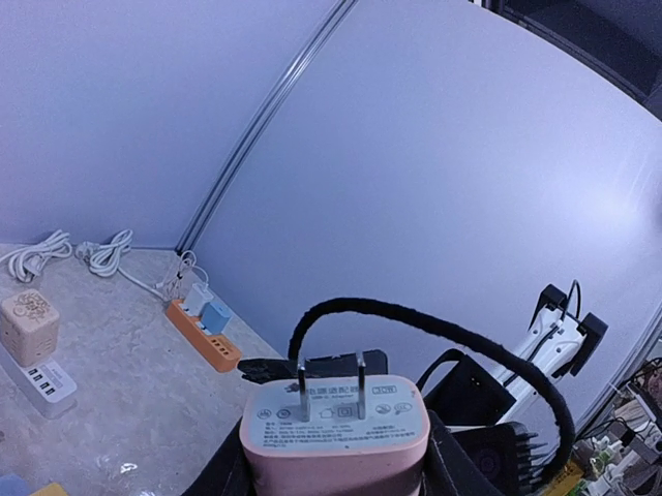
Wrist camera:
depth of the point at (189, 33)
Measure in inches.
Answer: It's 21.3 inches away.
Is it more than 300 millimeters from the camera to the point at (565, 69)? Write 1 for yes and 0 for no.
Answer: 1
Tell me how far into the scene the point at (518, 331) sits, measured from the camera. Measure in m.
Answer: Looks like 0.668 meters.
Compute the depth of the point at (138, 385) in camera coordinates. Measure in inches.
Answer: Close to 16.6 inches.
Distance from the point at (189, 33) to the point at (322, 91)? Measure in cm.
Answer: Somewhere around 36.3 centimeters.
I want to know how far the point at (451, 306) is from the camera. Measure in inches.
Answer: Roughly 28.2 inches.
